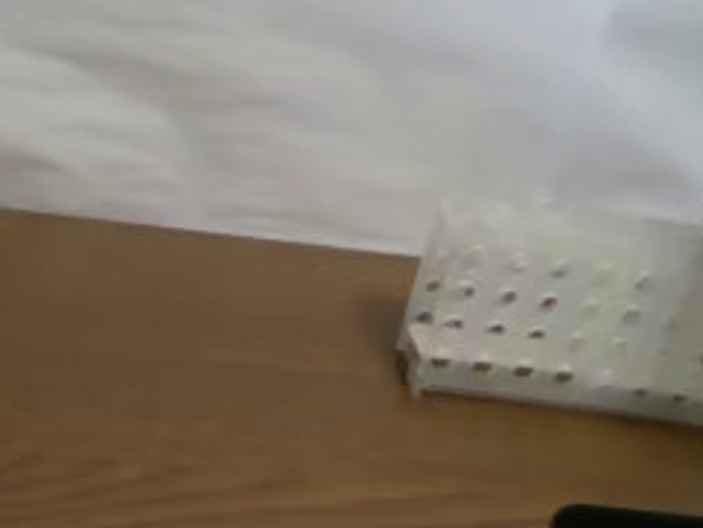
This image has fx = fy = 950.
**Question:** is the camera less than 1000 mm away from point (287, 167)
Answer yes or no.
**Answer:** Yes.

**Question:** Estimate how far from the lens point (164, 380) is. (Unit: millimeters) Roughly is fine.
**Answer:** Around 461 mm.

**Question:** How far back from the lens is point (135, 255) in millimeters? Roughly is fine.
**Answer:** Around 584 mm.

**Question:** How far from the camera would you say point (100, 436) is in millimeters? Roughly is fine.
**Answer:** Around 409 mm.

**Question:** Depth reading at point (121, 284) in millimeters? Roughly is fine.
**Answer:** Around 543 mm.

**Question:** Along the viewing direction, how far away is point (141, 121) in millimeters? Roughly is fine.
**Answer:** Around 600 mm.

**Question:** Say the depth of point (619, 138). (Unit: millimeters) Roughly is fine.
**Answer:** Around 668 mm.

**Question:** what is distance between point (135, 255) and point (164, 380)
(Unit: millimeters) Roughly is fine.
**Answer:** Around 145 mm.

